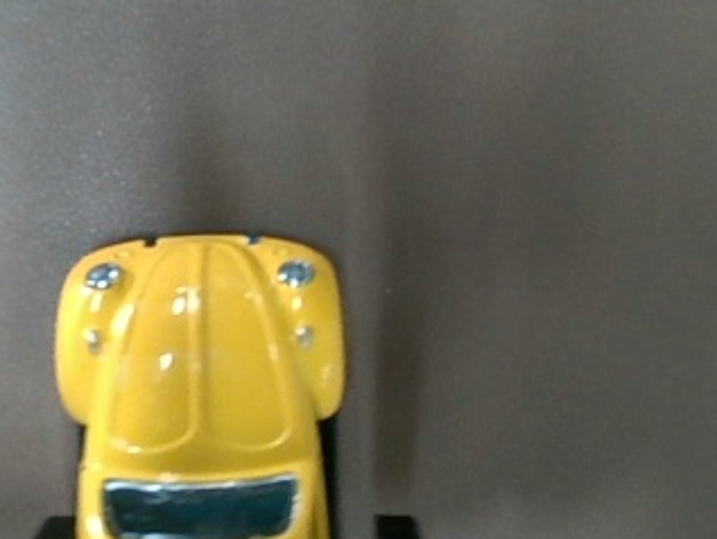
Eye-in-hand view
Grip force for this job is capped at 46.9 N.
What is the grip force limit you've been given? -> 46.9 N
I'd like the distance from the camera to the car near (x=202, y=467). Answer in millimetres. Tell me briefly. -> Around 132 mm.
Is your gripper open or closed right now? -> It's open.
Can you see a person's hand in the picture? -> No, there is no hand in view.
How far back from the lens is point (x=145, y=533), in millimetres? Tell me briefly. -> Close to 130 mm.
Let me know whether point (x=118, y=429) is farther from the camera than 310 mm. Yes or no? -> no
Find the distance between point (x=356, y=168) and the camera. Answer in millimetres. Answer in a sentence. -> It's 155 mm away.
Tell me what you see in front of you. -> A shiny yellow toy car with rounded fenders and silver headlights is at the lower left, with its rear cut off by the bottom of the picture. It sits on a plain dark grey surface with soft shadows. Small dark tips show at the bottom edge on either side of the car.
